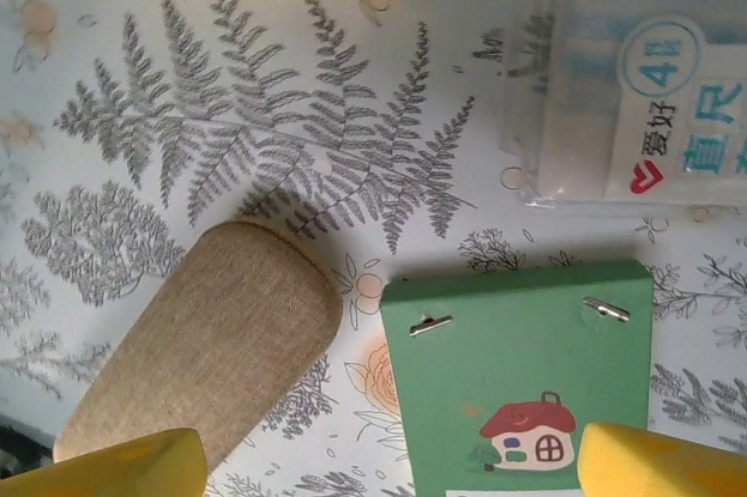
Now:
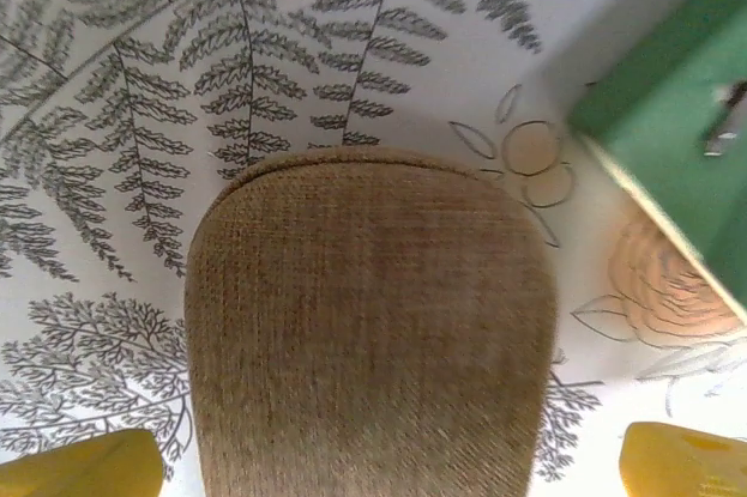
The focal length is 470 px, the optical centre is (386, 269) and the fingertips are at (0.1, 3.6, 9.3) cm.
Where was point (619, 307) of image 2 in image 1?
[365, 374]
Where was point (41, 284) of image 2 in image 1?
[121, 177]
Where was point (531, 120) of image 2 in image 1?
[376, 275]
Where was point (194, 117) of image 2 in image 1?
[249, 174]
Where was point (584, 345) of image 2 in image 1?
[341, 380]
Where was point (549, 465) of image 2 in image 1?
[290, 429]
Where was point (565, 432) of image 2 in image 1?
[307, 417]
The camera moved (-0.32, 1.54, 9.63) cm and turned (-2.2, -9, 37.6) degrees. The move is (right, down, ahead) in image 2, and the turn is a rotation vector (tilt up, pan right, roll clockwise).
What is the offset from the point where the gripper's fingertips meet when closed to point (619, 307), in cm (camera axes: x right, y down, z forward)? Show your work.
Same point in image 1: (365, 374)
Lens distortion: small
Corrected for the turn = (365, 374) rotated by (2.2, 9, -37.6) degrees = (497, 325)
Disparity in x = 497 - 619 = -122 px
Pixels from centre = 497 - 386 = 111 px
Depth = (focal length * move right - pixels from centre * move ahead) / disparity = (470 * (-0.32) - 111 * 9.63) / (-122) = (-150.4 - 1068.93) / (-122) = -1219.33 / (-122) = 10.0 cm
Right of the camera = (x - centre x) * depth / focal length = (619 - 386) * 10.0 / 470 = 5.0 cm
Down from the camera = (y - centre y) * depth / focal length = (307 - 269) * 10.0 / 470 = 0.8 cm
From the fingertips = (right, down, depth) - fingertips = (5.0, 0.8, 10.0) - (0.1, 3.6, 9.3) = (4.9, -2.8, 0.7) cm
Between the fingers? no
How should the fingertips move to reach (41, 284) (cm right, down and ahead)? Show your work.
Same point in image 1: (121, 177)
Lens distortion: small
Corrected for the turn = (121, 177) rotated by (2.2, 9, -37.6) degrees = (200, 313)
Disparity in x = 200 - 41 = 159 px
Pixels from centre = 200 - 386 = -186 px
Depth = (focal length * move right - pixels from centre * move ahead) / disparity = (470 * (-0.32) - (-186) * 9.63) / 159 = (-150.4 - (-1791.18)) / 159 = 1640.78 / 159 = 10.3 cm
Right of the camera = (x - centre x) * depth / focal length = (41 - 386) * 10.3 / 470 = -7.6 cm
Down from the camera = (y - centre y) * depth / focal length = (284 - 269) * 10.3 / 470 = 0.3 cm
From the fingertips = (right, down, depth) - fingertips = (-7.6, 0.3, 10.3) - (0.1, 3.6, 9.3) = (-7.7, -3.3, 1.0) cm
Between the fingers? no
